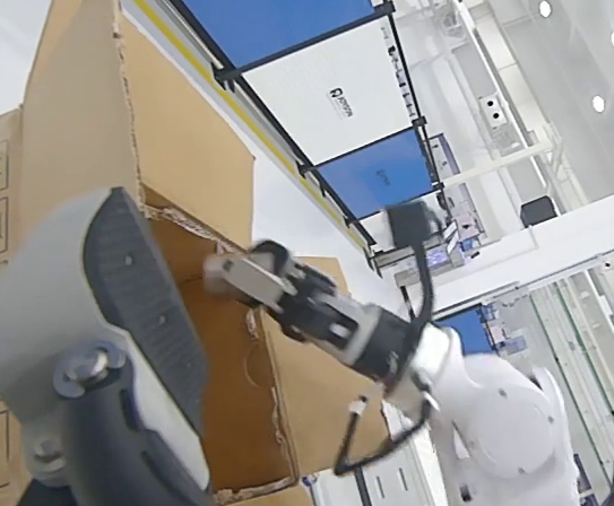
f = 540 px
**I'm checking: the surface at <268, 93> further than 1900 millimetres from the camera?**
yes

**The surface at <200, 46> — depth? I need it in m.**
3.183 metres

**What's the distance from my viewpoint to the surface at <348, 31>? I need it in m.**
3.292 metres

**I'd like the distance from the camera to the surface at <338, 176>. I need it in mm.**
4904 millimetres

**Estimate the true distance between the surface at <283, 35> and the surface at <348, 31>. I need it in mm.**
417 millimetres

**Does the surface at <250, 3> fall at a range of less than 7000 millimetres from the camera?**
yes

